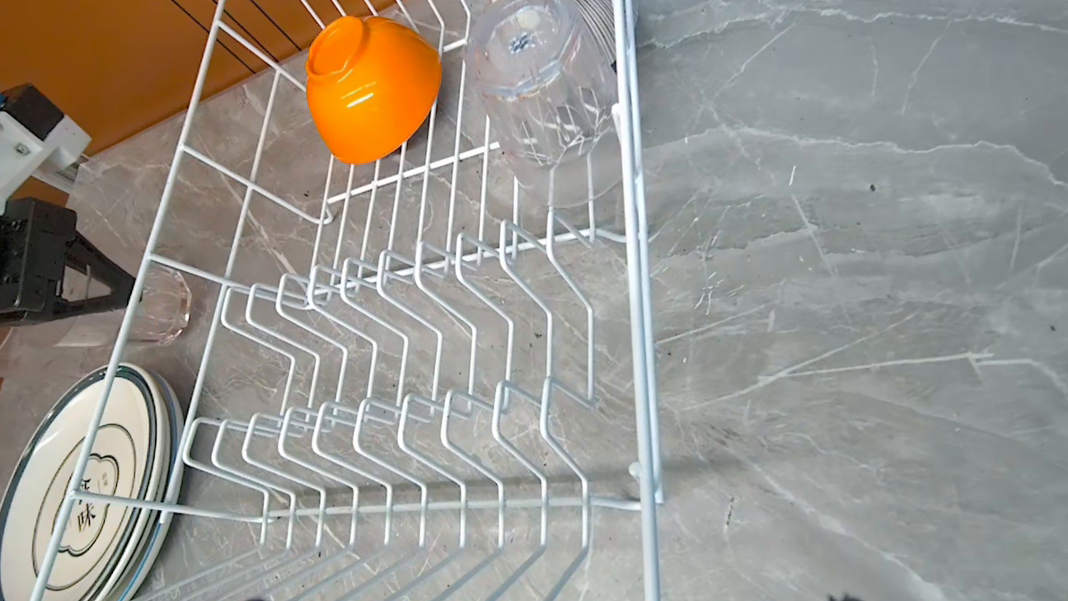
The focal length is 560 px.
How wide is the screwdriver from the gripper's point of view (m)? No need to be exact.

I can't spot any screwdriver.

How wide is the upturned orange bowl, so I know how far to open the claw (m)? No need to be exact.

0.10 m

